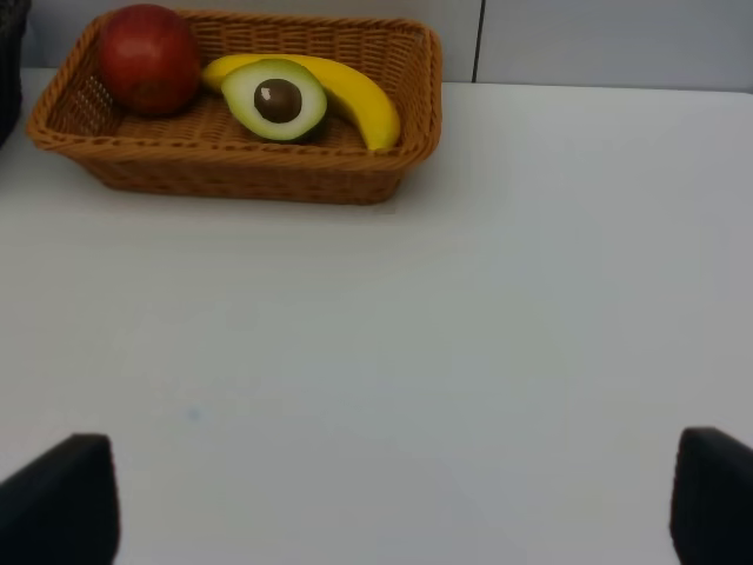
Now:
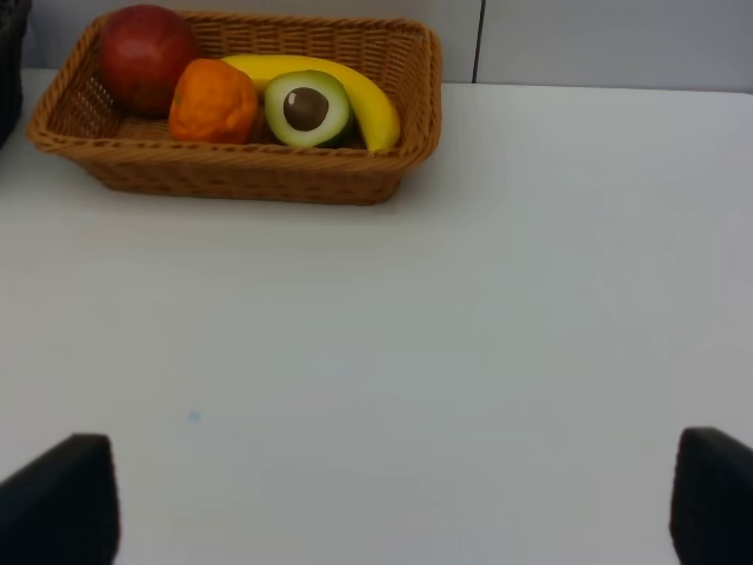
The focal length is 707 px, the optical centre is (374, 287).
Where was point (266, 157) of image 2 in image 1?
[265, 155]
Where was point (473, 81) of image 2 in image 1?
[473, 81]
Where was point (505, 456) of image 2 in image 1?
[505, 455]
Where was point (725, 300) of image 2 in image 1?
[726, 300]
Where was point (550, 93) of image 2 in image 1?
[550, 93]
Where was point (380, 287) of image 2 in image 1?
[380, 287]
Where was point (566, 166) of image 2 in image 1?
[566, 166]
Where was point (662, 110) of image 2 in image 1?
[663, 109]
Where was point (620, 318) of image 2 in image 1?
[621, 317]
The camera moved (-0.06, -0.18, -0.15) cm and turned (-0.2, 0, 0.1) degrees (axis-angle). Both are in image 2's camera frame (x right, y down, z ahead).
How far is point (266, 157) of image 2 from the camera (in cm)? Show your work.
In image 1: (265, 155)
Lens distortion: small
With the camera's turn undone = (265, 155) rotated by (0.2, 0, -0.1) degrees = (265, 153)
Shift in y = 153 - 157 = -4 px, too small to triangulate
Depth ~ 48.8 cm
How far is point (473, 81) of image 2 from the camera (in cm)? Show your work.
In image 1: (473, 81)
Lens distortion: small
With the camera's turn undone = (473, 81) rotated by (0.2, 0, -0.1) degrees = (473, 78)
Shift in y = 78 - 81 = -3 px, too small to triangulate
Depth ~ 67.5 cm
